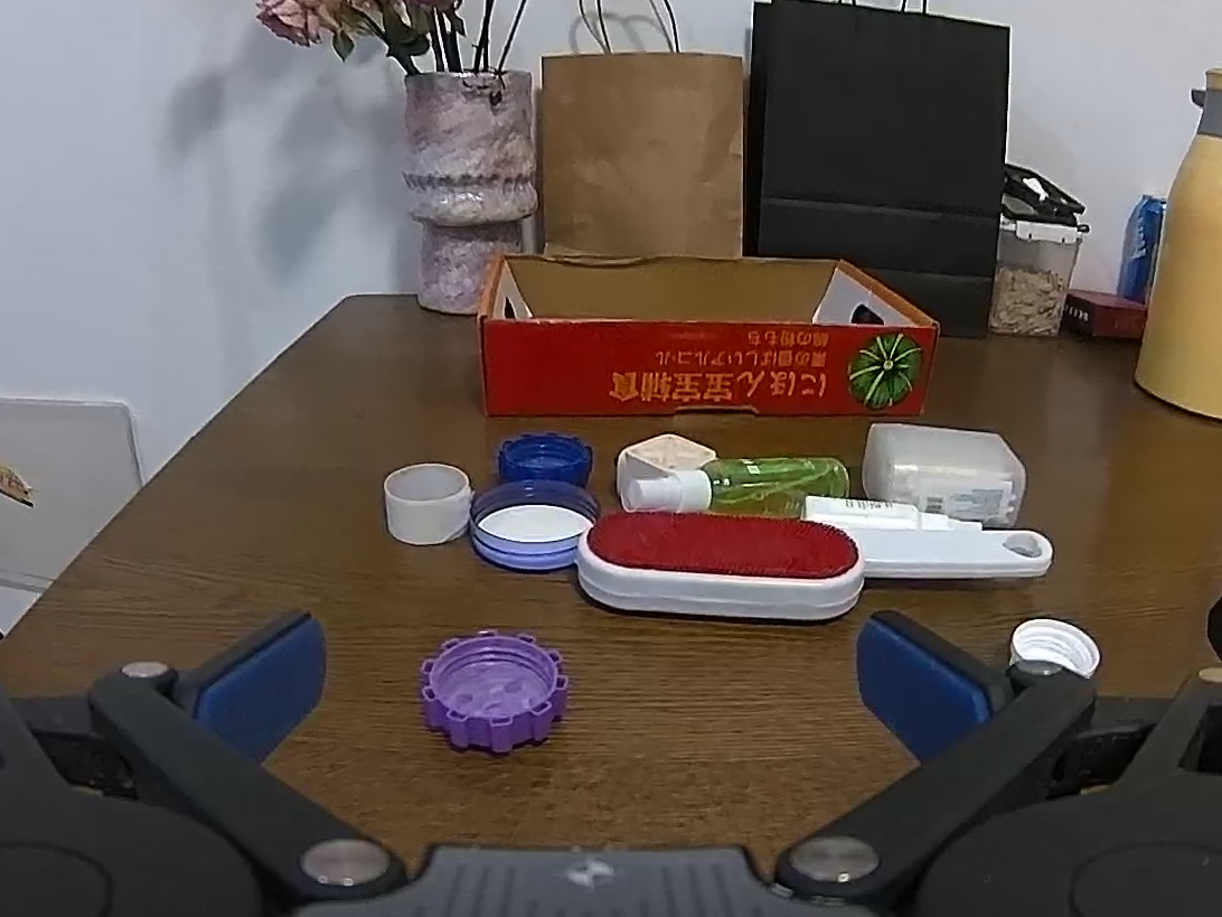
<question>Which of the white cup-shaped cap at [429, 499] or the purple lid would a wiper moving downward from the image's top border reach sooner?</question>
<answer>the white cup-shaped cap</answer>
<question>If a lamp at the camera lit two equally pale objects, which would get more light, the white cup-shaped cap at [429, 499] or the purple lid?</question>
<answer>the purple lid</answer>
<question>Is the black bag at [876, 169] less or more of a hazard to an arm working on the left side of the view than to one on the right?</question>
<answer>less</answer>
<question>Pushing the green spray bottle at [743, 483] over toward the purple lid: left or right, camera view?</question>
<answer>left</answer>
